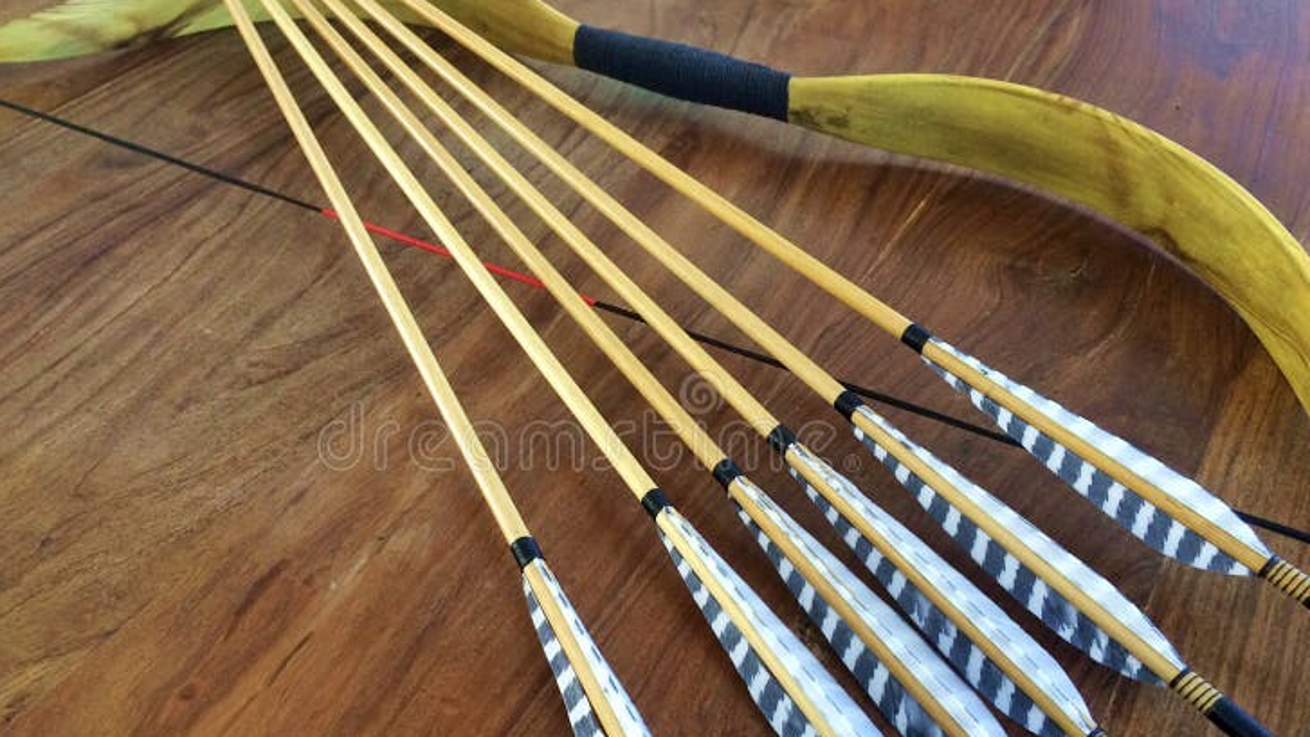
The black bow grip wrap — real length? Lengthwise, the black bow grip wrap comes in at around 9.0 cm.
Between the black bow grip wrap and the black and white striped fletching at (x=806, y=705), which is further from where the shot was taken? Of the two, the black and white striped fletching at (x=806, y=705) and the black bow grip wrap, the farther is the black bow grip wrap.
